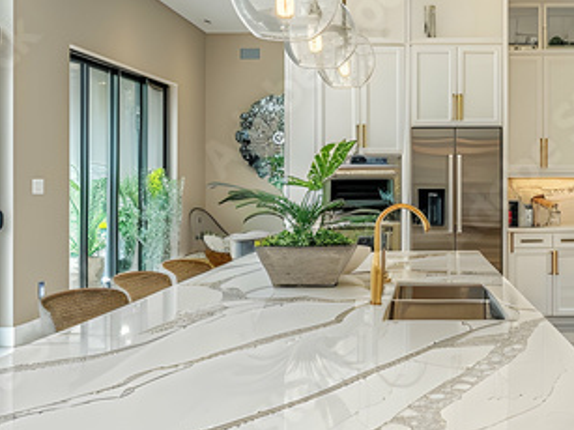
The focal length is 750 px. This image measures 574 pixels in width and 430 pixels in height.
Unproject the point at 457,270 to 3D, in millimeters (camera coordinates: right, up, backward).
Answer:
(764, -244, -3192)

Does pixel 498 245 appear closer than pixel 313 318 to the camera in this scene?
No

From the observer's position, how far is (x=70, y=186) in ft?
21.0

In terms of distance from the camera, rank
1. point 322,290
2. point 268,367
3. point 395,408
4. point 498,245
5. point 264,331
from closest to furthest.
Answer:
point 395,408 → point 268,367 → point 264,331 → point 322,290 → point 498,245

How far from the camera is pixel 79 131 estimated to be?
22.2ft

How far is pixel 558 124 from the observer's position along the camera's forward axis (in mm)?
5872

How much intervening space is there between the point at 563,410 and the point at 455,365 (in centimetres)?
35

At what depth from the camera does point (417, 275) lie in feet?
9.85

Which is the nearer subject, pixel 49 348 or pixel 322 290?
pixel 49 348

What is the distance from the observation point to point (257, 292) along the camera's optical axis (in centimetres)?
258

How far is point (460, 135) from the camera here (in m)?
5.60

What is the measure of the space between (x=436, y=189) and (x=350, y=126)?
2.69 feet

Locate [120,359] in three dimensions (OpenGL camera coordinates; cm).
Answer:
(-32, -30, -159)

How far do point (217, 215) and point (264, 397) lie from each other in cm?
815

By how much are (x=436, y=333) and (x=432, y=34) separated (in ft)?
14.2

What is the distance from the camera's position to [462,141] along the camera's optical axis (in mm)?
5596

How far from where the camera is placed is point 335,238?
2.62 metres

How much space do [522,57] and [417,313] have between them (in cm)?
412

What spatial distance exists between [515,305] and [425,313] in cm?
38

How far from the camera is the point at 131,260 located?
7.91 metres

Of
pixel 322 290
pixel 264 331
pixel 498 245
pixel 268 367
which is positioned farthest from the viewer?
pixel 498 245

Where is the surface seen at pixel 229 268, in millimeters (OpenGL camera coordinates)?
(-221, -238, -3371)

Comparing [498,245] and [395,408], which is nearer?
[395,408]
